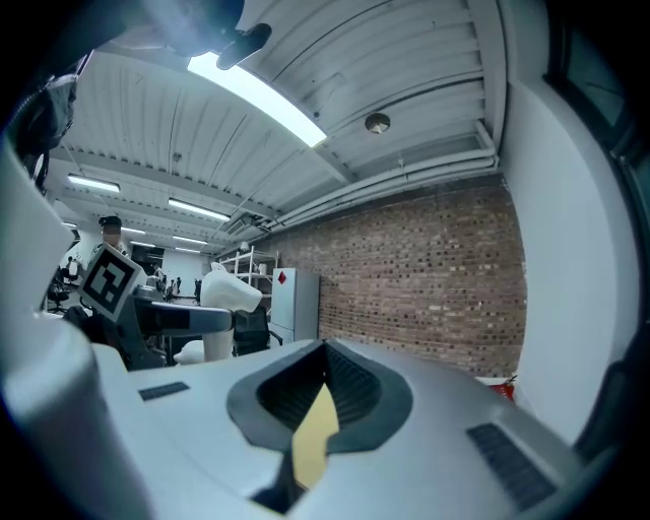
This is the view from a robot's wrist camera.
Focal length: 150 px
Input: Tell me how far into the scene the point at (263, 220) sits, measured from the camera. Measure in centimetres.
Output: Approximately 307.7 centimetres
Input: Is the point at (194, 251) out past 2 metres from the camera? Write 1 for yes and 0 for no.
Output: 1
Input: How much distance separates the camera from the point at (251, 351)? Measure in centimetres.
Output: Approximately 146.2 centimetres
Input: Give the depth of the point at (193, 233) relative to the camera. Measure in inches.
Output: Approximately 149.0 inches
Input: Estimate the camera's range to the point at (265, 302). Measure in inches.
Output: Approximately 129.6 inches
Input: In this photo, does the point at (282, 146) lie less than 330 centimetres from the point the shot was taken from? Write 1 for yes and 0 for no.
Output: 1
